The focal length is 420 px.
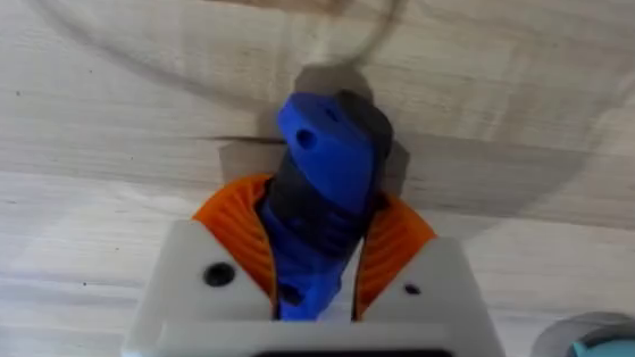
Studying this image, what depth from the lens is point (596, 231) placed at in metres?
0.225

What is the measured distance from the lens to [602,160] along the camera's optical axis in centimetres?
19.3

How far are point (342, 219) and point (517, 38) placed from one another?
0.315 ft

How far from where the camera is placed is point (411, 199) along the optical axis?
20.9 cm

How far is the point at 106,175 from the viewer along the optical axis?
0.197m

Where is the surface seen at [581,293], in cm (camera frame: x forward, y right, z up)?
(26.4, 16.5, -7.2)

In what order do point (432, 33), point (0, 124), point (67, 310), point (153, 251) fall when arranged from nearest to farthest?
point (432, 33) → point (0, 124) → point (153, 251) → point (67, 310)

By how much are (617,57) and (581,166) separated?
0.055 meters

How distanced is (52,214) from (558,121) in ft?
0.808

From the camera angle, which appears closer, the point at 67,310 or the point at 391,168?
the point at 391,168

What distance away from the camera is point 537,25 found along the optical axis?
0.496 feet

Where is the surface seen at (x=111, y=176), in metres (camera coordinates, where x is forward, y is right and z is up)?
(0.197, -0.098, 0.001)

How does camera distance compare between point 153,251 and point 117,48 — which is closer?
point 117,48

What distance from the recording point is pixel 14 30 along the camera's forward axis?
0.492 ft

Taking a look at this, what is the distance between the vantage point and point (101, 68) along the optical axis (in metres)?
0.160

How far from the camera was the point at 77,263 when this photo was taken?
0.240 metres

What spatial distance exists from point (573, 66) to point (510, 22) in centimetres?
3.4

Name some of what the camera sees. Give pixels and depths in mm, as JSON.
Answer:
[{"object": "screwdriver", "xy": [328, 157], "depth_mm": 164}]
